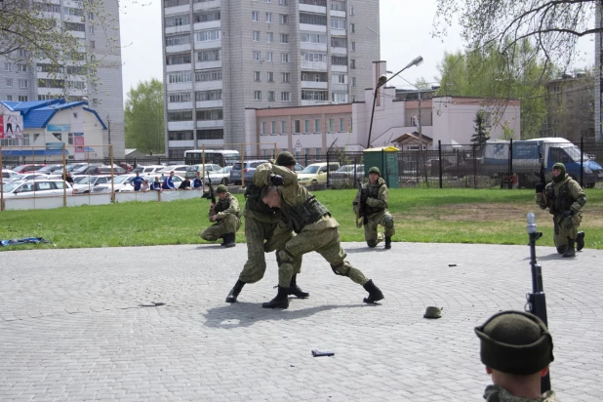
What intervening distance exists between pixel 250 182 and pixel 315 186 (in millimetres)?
29432

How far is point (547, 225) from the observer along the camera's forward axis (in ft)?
64.2

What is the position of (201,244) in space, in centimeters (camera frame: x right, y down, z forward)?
(-225, 98, 1734)

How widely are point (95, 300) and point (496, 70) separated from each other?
23.3 meters

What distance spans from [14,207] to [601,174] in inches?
1001

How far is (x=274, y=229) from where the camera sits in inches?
364

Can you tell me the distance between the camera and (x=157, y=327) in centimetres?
809

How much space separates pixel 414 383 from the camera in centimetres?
579

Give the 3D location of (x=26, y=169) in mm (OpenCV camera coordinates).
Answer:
(-18287, -2111, 51250)

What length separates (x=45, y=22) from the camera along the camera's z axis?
24.2 metres

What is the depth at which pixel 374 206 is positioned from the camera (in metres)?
15.1

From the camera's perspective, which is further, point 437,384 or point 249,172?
point 249,172

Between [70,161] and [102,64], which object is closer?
[102,64]

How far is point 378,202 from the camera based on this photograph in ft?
49.2

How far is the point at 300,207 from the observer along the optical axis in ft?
28.6

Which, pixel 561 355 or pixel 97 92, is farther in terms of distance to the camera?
pixel 97 92

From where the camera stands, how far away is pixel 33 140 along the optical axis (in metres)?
73.8

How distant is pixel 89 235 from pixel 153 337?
12.7 metres

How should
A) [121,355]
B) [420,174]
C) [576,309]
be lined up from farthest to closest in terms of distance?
[420,174]
[576,309]
[121,355]

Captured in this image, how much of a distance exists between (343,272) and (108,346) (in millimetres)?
2896

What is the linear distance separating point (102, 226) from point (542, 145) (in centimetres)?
2033

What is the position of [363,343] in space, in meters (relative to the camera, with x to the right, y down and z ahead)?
(0.57, 1.32, 7.09)

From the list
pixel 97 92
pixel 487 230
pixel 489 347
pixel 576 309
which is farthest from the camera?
pixel 97 92
